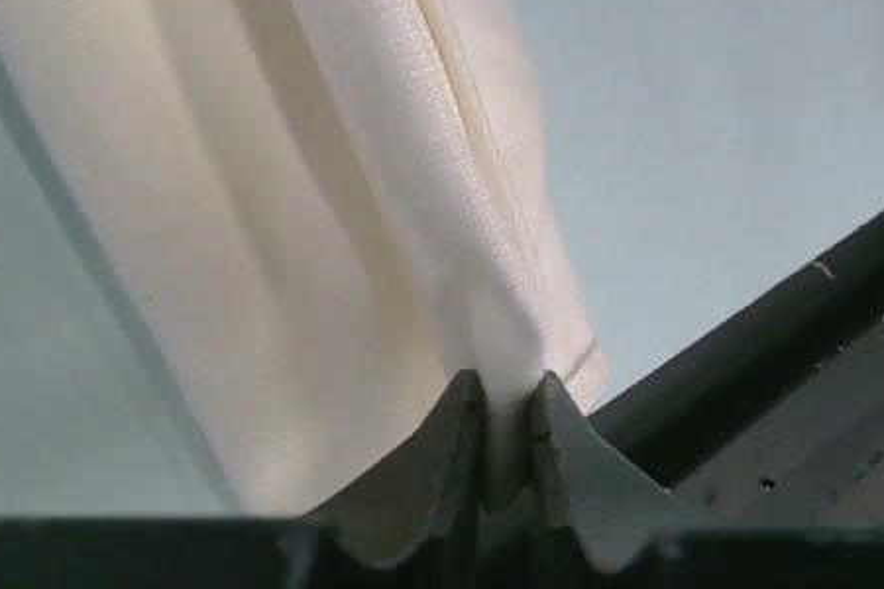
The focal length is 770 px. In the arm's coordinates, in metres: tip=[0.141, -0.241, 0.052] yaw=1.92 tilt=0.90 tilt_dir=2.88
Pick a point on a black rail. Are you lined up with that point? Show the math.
Black rail: pixel (861, 332)
Spot straight below the gripper: (386, 338)
Offset right in the picture ≈ 0.215 m
Offset up in the picture ≈ -0.029 m
Picture right, in the arm's axes = (cos(yaw), sin(yaw)) = (cos(1.92), sin(1.92)) = (-0.342, 0.940)
Picture up, in the arm's axes = (-sin(yaw), cos(yaw)) = (-0.940, -0.342)
Move = offset right · picture right + offset up · picture up = 0.215 · (-0.342, 0.940) + (-0.029) · (-0.940, -0.342) = (-0.046, 0.212) m
New position = tip + move = (0.141, -0.241) + (-0.046, 0.212) = (0.095, -0.029) m
Length of the move = √((-0.046)² + 0.212²) = 0.217 m
Lined up (within 0.02 m)? 0.217 ≥ 0.02, so no
